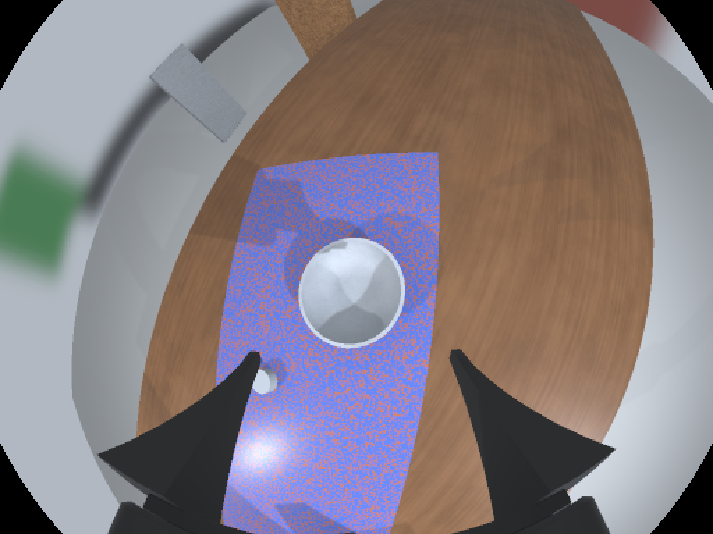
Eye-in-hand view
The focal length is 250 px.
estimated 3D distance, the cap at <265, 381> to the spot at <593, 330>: 309 millimetres
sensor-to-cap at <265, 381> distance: 206 millimetres
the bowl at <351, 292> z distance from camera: 212 millimetres
